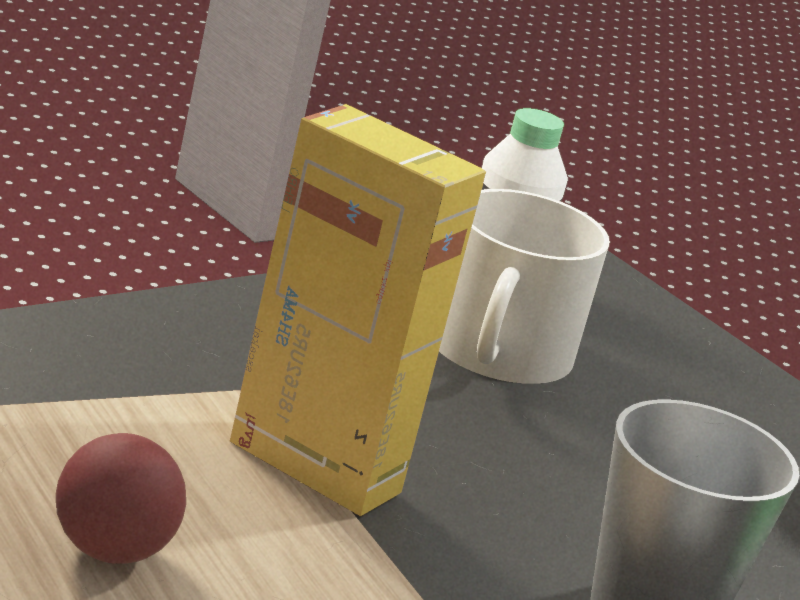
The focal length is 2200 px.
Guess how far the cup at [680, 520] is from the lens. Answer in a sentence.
The range from the camera to the cup at [680, 520] is 39.4 inches.
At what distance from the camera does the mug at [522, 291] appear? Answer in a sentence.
The camera sees the mug at [522, 291] at a depth of 48.6 inches.
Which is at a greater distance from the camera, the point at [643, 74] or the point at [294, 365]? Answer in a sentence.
Measured from the camera, the farther of the point at [643, 74] and the point at [294, 365] is the point at [643, 74].
